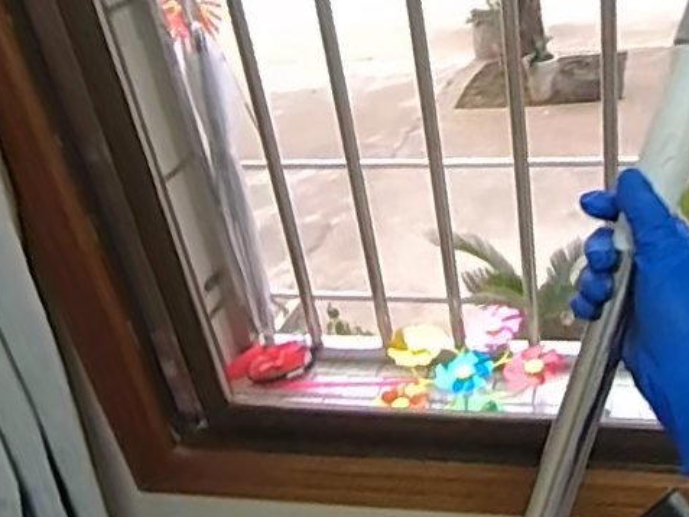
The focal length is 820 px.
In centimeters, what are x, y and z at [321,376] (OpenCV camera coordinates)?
(-3.1, 19.3, 135.8)

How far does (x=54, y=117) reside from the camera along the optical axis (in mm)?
1011

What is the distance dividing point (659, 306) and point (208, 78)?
0.976 meters

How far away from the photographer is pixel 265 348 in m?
1.392

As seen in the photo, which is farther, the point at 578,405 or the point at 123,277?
the point at 123,277

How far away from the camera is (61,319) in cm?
114.1

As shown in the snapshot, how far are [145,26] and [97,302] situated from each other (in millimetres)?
385

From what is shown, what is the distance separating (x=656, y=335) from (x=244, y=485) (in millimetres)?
983

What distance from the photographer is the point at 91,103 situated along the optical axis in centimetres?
102.1

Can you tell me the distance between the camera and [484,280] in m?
2.739

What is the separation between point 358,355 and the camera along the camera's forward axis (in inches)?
53.42

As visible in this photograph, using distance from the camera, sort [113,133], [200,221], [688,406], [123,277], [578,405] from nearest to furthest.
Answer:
[688,406] < [578,405] < [113,133] < [123,277] < [200,221]

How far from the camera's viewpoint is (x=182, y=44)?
1.222 meters

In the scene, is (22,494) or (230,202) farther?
(230,202)

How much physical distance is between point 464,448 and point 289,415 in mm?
255

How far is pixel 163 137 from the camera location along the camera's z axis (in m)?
1.256

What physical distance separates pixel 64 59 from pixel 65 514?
22.58 inches

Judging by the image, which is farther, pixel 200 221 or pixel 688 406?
pixel 200 221

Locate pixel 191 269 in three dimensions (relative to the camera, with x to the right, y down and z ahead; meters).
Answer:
(-0.228, 0.018, 1.330)

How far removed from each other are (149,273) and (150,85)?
28.3 cm

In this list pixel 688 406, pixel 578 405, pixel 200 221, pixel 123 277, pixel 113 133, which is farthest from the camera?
pixel 200 221

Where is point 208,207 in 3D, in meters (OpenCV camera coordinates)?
(-0.201, -0.078, 1.323)

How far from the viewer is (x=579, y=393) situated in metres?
0.453
